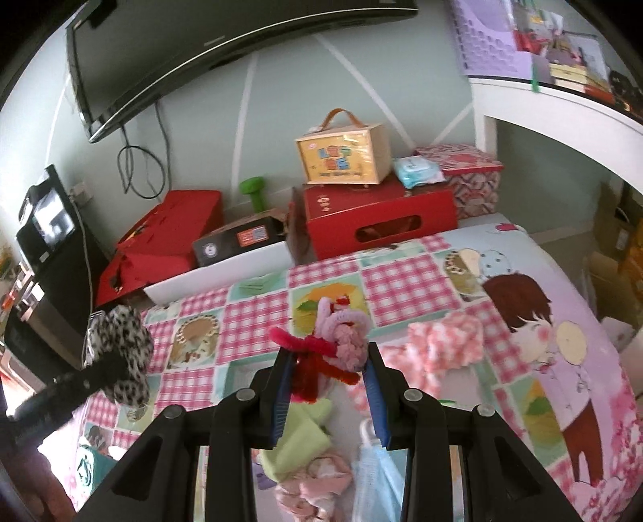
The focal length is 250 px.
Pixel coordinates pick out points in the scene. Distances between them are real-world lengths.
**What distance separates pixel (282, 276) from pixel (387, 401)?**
379mm

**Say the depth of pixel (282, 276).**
437mm

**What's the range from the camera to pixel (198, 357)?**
351mm

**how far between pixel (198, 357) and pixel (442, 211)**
554mm

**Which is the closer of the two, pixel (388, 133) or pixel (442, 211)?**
Pixel (442, 211)

